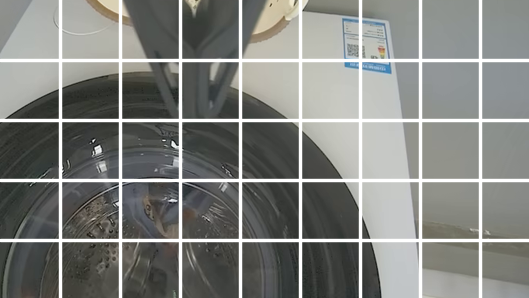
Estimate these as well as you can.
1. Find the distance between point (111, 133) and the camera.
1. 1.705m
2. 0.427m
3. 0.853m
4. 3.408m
2
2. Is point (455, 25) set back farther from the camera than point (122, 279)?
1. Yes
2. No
1
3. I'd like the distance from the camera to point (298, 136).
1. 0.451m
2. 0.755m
1
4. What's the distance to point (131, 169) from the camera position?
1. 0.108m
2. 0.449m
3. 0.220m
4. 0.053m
2
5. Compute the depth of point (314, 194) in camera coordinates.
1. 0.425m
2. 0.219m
1
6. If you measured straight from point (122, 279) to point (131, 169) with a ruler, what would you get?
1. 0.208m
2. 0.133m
2
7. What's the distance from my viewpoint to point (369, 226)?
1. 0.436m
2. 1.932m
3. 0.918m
1
